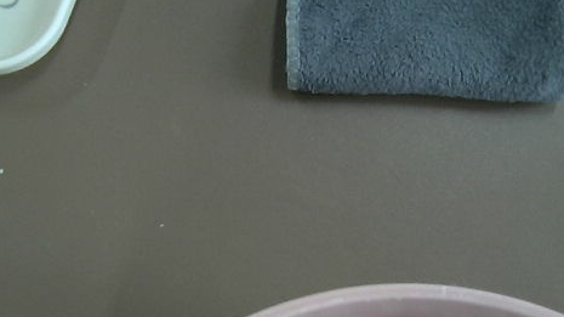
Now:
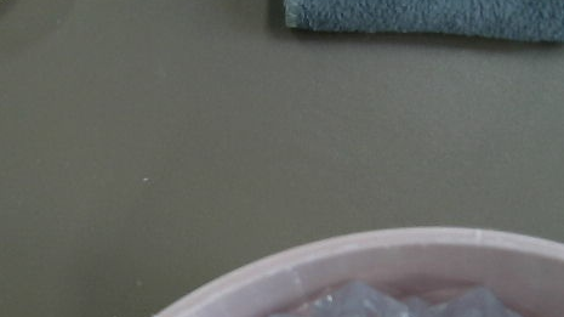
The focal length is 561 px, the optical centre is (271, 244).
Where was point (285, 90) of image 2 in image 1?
[287, 145]
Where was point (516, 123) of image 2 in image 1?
[495, 175]
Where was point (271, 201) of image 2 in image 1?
[274, 244]
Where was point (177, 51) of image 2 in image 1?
[191, 111]
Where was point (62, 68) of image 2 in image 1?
[88, 126]
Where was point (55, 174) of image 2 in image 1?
[80, 220]
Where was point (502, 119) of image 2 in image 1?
[483, 171]
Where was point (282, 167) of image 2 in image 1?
[283, 214]
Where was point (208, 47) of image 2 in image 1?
[218, 107]
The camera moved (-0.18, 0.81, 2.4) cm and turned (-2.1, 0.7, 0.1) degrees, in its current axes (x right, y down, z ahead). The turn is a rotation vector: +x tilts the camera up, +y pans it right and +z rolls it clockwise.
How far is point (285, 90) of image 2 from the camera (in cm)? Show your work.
Match in image 1: (287, 145)
Lens distortion: small
Corrected for the turn = (287, 145) rotated by (2.1, -0.7, -0.1) degrees = (280, 124)
Parallax in y = 124 - 90 = 34 px
Pixels from centre = 124 - 244 = -120 px
Depth = (focal length × move down - pixels from centre × move ahead) / parallax = (561 × 0.81 - (-120) × 2.4) / 34 = (454.41 - (-288)) / 34 = 742.41 / 34 = 21.8 cm
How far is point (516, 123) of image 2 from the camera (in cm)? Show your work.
Match in image 1: (495, 175)
Lens distortion: small
Corrected for the turn = (495, 175) rotated by (2.1, -0.7, -0.1) degrees = (488, 154)
Parallax in y = 154 - 123 = 31 px
Pixels from centre = 154 - 244 = -90 px
Depth = (focal length × move down - pixels from centre × move ahead) / parallax = (561 × 0.81 - (-90) × 2.4) / 31 = (454.41 - (-216)) / 31 = 670.41 / 31 = 21.6 cm
